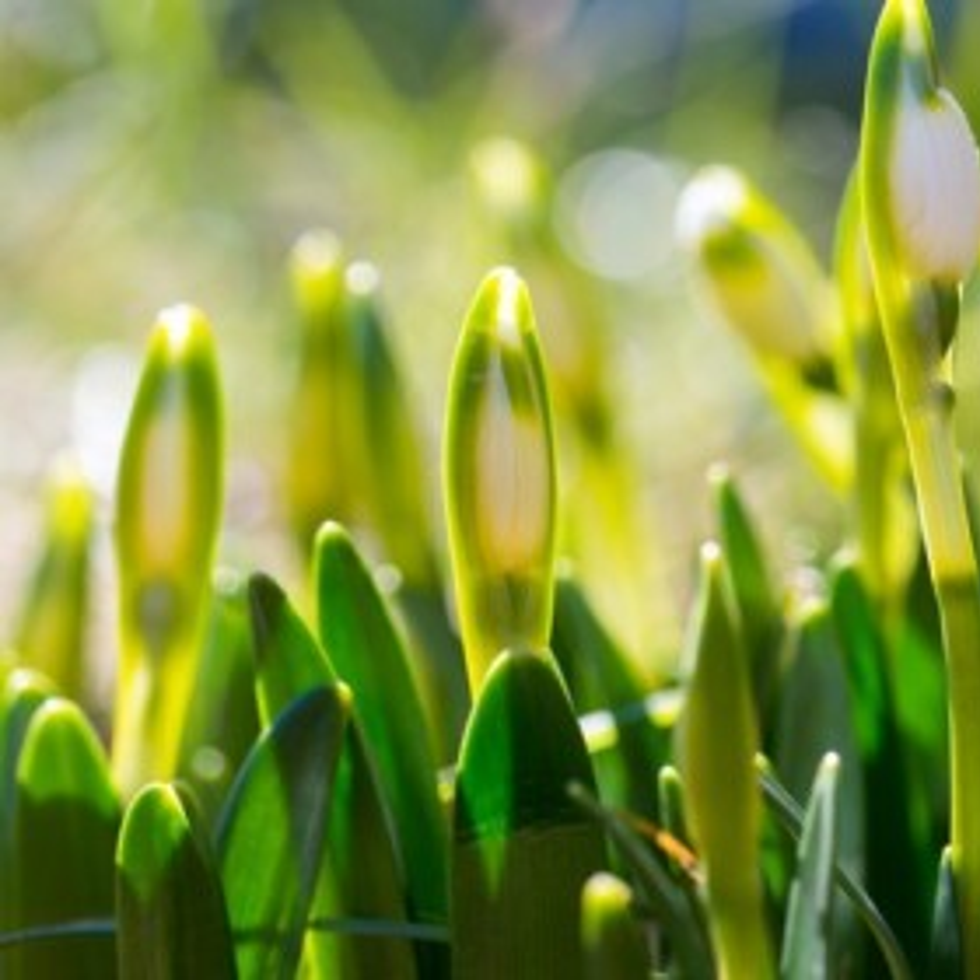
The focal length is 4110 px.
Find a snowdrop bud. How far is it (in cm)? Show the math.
Pixel: (502, 477)
Edges: (477, 684), (498, 271)
Span in pixels = √((498 − 477)² + (684 − 271)²) = 414 px
Actual span ≈ 4.1 cm
Distance = focal length × actual span ÷ span in pixels = 4110 × 4.1 ÷ 414 = 40.7 cm
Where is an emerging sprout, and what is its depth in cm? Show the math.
Pixel: (166, 540)
Edges: (138, 785), (187, 309)
Span in pixels = √((187 − 138)² + (785 − 309)²) = 479 px
Actual span ≈ 5.2 cm
Distance = focal length × actual span ÷ span in pixels = 4110 × 5.2 ÷ 479 = 44.6 cm
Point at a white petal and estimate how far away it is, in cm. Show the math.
Pixel: (936, 187)
Edges: (932, 99), (943, 278)
Span in pixels = √((943 − 932)² + (278 − 99)²) = 179 px
Actual span ≈ 1.7 cm
Distance = focal length × actual span ÷ span in pixels = 4110 × 1.7 ÷ 179 = 39.0 cm
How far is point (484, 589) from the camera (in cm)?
40.9
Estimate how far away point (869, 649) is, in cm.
47.0
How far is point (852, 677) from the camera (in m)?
0.47
